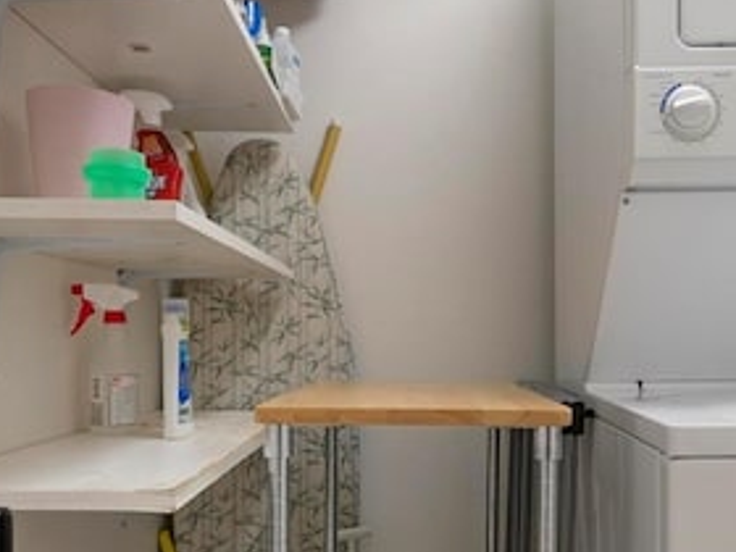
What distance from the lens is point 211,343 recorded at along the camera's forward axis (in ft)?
6.33

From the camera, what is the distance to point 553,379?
1913 mm

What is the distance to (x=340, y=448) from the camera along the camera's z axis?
74.8 inches

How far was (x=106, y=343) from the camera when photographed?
1602mm

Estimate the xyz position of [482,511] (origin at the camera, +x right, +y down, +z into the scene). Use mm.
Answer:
(323, 663, 1972)

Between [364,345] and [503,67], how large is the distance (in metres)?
0.87

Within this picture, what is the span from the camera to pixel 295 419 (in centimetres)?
103

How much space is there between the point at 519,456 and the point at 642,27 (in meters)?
0.95

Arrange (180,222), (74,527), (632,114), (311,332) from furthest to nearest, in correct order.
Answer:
(311,332) → (74,527) → (632,114) → (180,222)

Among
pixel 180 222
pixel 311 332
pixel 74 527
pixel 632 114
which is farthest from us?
pixel 311 332

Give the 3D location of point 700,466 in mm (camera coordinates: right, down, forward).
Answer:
(414, 238, 865)

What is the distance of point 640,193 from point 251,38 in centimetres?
73

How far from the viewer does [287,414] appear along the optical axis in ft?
3.38

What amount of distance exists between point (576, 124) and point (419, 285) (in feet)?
2.10

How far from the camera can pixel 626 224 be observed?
47.6 inches

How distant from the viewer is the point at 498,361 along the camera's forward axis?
1.99 m

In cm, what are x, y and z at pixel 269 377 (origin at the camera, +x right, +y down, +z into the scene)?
(-25, 27, 192)

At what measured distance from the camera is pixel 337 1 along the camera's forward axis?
6.92 feet

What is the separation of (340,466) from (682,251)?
1.06m

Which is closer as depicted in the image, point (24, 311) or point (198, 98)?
point (24, 311)

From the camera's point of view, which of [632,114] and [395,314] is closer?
[632,114]

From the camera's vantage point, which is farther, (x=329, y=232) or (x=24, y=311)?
(x=329, y=232)

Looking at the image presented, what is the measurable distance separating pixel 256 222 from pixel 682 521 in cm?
137
